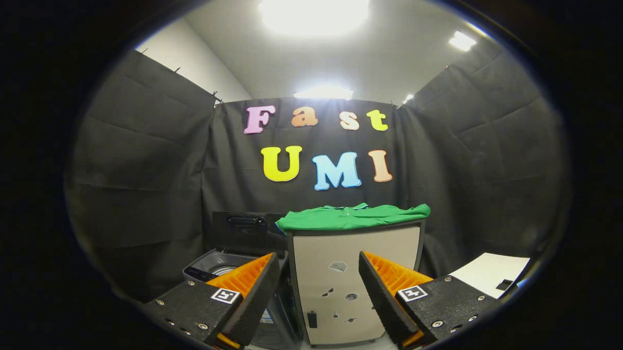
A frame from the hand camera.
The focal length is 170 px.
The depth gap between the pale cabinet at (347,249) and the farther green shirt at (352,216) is 4.4 inches.
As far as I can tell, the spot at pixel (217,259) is 25.0 inches from the camera.
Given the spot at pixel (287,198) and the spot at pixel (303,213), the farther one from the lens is the spot at pixel (287,198).
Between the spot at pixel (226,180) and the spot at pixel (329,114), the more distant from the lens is the spot at pixel (329,114).
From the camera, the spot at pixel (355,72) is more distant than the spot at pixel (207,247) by 41.5 inches.
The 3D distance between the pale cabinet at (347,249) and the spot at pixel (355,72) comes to 102.6 inches.
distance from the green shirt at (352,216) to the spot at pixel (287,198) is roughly 31.3 inches
